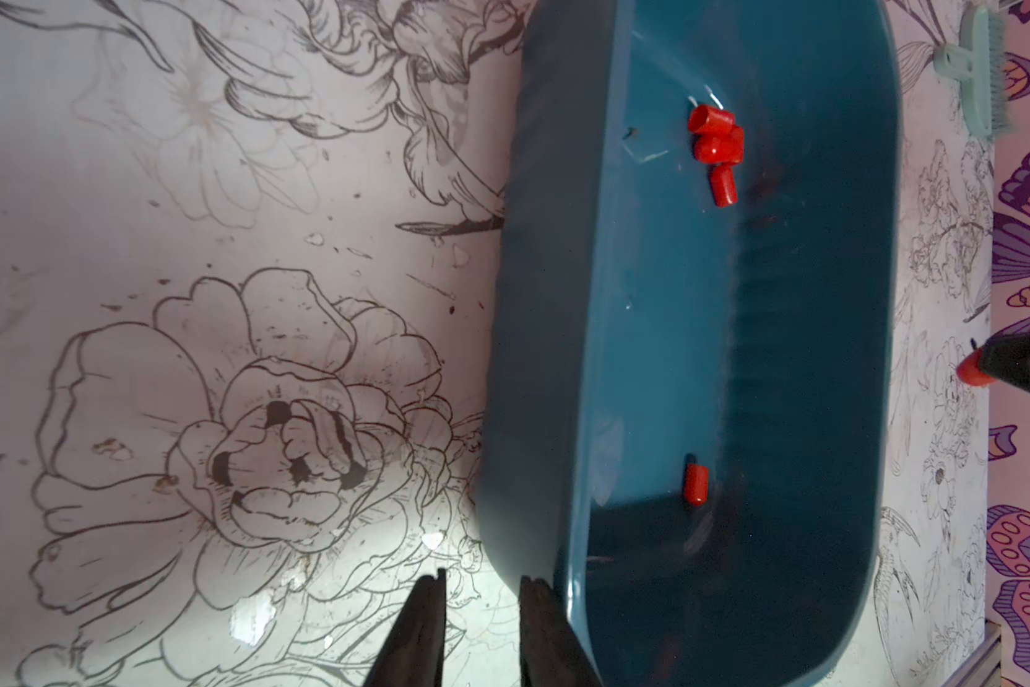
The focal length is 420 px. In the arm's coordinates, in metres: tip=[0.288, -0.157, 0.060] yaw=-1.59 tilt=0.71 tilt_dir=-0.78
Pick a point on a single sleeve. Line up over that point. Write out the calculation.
Single sleeve: at (696, 484)
Spot straight below the gripper: (408, 533)
Error right in the image ≈ 0.140 m
Error up in the image ≈ 0.000 m
Image right, in the arm's axes = (cos(yaw), sin(yaw)) = (cos(-1.59), sin(-1.59)) = (-0.019, -1.000)
Image up, in the arm's axes = (-sin(yaw), cos(yaw)) = (1.000, -0.019)
Move = error right · image right + error up · image up = 0.140 · (-0.019, -1.000) + 0.000 · (1.000, -0.019) = (-0.003, -0.140) m
Goal = tip + move = (0.288, -0.157) + (-0.003, -0.140) = (0.285, -0.297) m
Length of the move = √((-0.003)² + (-0.140)²) = 0.140 m
Lined up already (within 0.02 m)? 0.140 ≥ 0.02, so no
